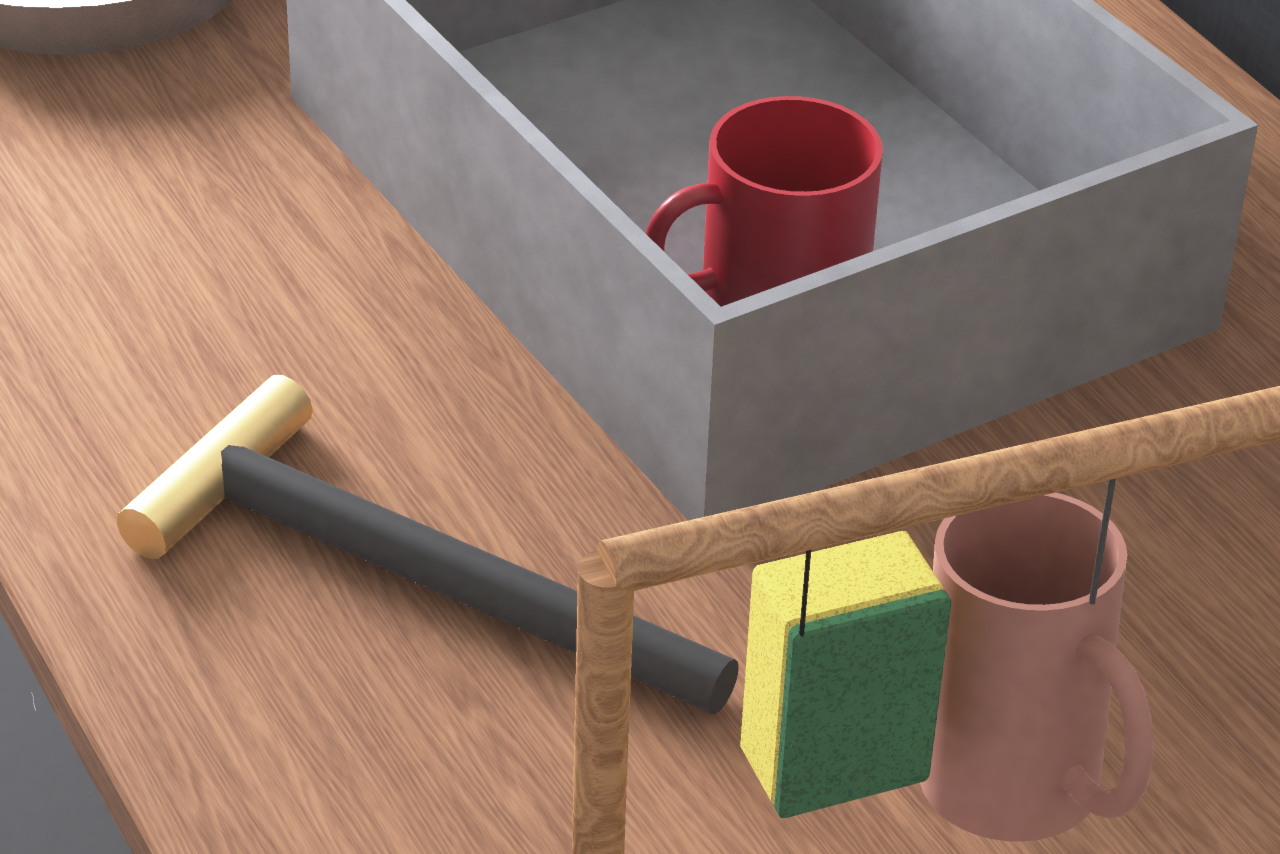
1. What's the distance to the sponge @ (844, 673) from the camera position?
The sponge @ (844, 673) sits about 3 ft away.
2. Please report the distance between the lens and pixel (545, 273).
Depth: 5 ft.
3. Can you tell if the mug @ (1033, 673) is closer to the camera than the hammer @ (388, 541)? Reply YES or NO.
YES
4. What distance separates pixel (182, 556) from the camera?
Pixel (182, 556) sits about 5 ft away.
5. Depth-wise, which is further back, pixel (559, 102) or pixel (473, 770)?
Pixel (559, 102) is further.
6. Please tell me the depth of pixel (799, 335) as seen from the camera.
About 4 ft.
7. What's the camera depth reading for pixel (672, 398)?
The camera is 5 ft from pixel (672, 398).
